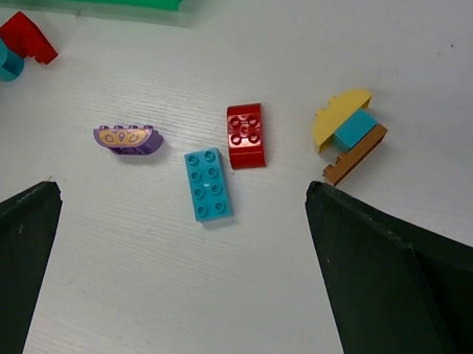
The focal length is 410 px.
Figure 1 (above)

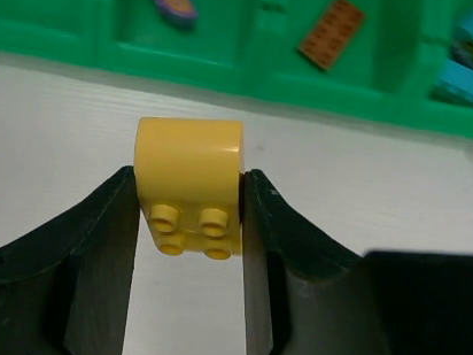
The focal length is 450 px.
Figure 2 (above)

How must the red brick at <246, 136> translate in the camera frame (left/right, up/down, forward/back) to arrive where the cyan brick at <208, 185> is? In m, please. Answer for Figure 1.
left by 0.03 metres, down by 0.04 metres, back by 0.00 metres
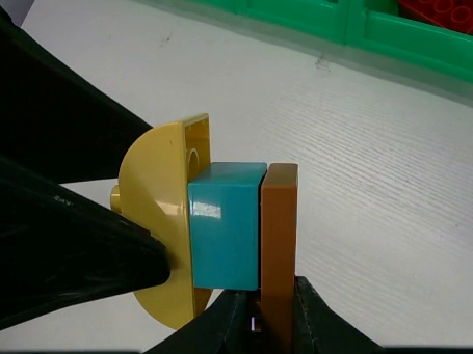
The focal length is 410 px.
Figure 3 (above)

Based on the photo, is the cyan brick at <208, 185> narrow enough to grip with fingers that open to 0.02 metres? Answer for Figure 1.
no
